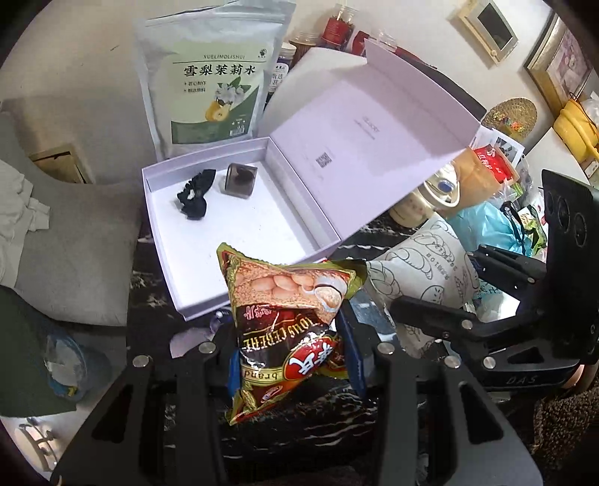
Given the spot at column 189, row 65 and the spot at column 243, row 129, return the one closer to the camera.
spot at column 189, row 65
Given the spot at column 282, row 180 and the spot at column 324, row 121, return the one closer to the camera.
spot at column 324, row 121
Given the spot at column 186, row 60 and the spot at column 385, row 297, return the one closer to the camera.
spot at column 385, row 297
How far does the camera sit from the spot at column 295, row 372 in inches?
3.3
Any idea how far the spot at column 282, row 180 is from the spot at column 189, row 65 in inches?
9.4
